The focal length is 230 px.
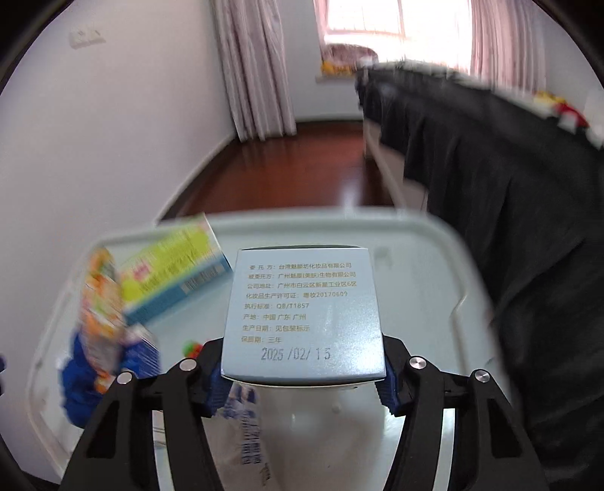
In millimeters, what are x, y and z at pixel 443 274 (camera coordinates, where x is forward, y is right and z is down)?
(211, 145, 13)

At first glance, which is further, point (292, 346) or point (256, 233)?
point (256, 233)

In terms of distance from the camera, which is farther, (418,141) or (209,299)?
(418,141)

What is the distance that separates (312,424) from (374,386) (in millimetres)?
54

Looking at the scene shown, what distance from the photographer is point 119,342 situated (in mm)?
154

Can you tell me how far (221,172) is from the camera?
1.334 meters

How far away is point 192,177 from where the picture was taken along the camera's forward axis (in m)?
1.113

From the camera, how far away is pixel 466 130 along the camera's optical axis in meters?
0.207

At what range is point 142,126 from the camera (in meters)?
0.666

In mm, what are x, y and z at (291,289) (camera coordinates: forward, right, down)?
(91, -5, 11)

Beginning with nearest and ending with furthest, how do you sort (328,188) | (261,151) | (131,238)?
(131,238) → (328,188) → (261,151)

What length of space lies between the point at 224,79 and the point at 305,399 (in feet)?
6.367

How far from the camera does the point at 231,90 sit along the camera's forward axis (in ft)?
4.329

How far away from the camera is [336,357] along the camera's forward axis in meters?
0.077

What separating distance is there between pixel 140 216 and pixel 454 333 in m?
1.020

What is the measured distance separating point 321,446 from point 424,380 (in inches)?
4.57

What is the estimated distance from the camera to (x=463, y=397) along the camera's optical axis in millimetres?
57

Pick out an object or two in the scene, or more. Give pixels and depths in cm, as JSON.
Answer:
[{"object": "tabletop", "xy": [422, 272], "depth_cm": 21.7}, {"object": "white box", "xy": [302, 313], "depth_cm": 8.5}]
